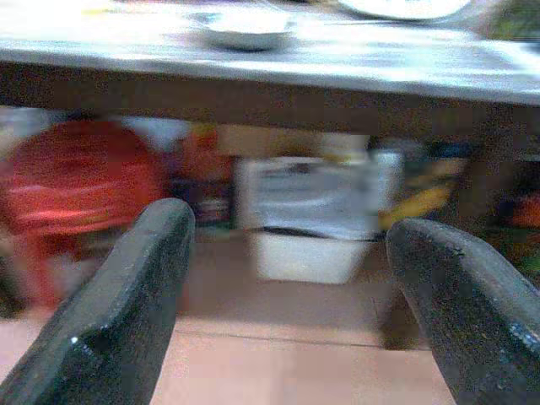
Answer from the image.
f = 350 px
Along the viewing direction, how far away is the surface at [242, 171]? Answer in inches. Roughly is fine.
42 in
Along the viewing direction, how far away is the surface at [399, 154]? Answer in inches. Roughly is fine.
43 in
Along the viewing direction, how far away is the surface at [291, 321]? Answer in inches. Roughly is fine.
38 in
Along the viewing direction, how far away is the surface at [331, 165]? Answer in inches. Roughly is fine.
43 in
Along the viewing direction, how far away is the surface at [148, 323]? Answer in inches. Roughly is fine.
3 in
